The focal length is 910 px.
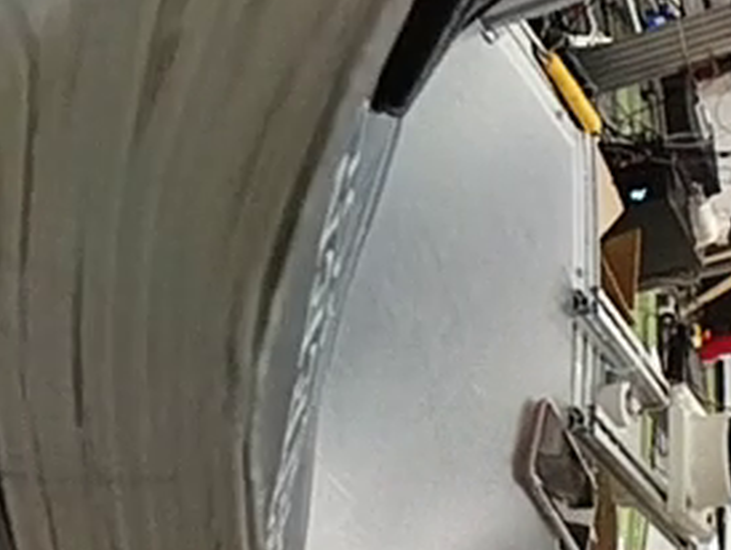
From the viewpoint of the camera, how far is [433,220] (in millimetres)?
644

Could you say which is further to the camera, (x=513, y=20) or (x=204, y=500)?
(x=513, y=20)

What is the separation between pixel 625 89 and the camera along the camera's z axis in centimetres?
348.9

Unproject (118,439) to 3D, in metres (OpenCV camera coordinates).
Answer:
(-0.015, 0.010, 0.054)

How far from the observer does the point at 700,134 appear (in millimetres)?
3201

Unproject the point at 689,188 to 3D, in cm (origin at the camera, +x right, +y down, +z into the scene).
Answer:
(116.4, -27.4, 311.8)

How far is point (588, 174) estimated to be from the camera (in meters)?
0.97

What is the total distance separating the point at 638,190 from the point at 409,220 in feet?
7.76

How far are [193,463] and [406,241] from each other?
552 millimetres

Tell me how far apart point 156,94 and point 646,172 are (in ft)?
9.83

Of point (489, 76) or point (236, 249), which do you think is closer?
point (236, 249)

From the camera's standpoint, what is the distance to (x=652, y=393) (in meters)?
0.97

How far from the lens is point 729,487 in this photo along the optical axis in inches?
38.17

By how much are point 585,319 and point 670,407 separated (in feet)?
0.74

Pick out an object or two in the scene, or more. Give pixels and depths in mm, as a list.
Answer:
- page block (148, 311): 53 mm

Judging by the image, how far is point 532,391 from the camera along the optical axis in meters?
0.74

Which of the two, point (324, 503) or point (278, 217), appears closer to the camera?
point (278, 217)

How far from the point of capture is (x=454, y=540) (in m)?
0.60
